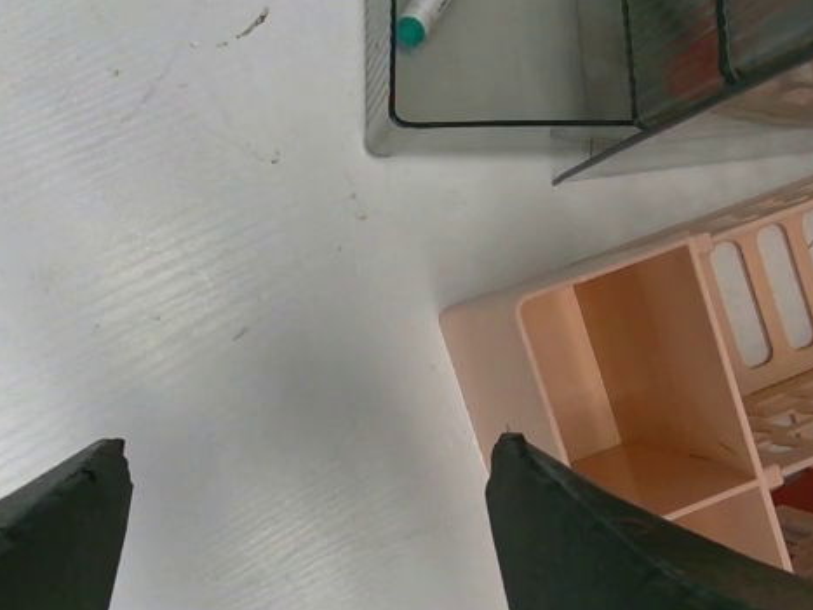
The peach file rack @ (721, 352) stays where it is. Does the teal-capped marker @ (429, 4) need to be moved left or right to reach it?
right
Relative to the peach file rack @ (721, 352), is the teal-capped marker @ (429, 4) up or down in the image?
up
